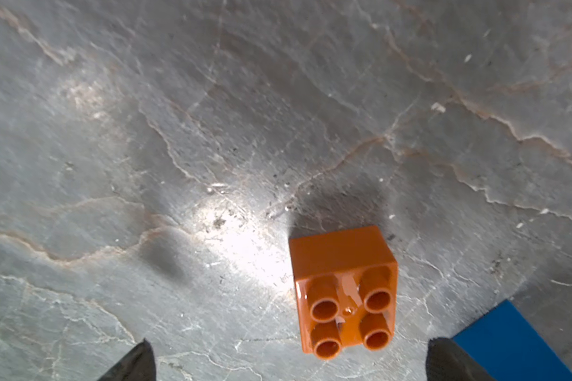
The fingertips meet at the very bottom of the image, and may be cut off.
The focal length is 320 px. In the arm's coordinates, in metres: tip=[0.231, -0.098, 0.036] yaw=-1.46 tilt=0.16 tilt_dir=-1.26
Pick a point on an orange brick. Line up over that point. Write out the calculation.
Orange brick: at (345, 292)
Going straight down, the gripper lands at: (283, 296)
Gap right in the image ≈ 0.016 m
Gap up in the image ≈ 0.018 m
Image right, in the arm's axes = (cos(yaw), sin(yaw)) = (cos(-1.46), sin(-1.46)) = (0.111, -0.994)
Image up, in the arm's axes = (-sin(yaw), cos(yaw)) = (0.994, 0.111)
Move = gap right · image right + gap up · image up = 0.016 · (0.111, -0.994) + 0.018 · (0.994, 0.111) = (0.020, -0.014) m
Goal = tip + move = (0.231, -0.098) + (0.020, -0.014) = (0.251, -0.112) m
Length of the move = √(0.020² + (-0.014)²) = 0.024 m
Already lined up (within 0.02 m)? 0.024 ≥ 0.02, so no
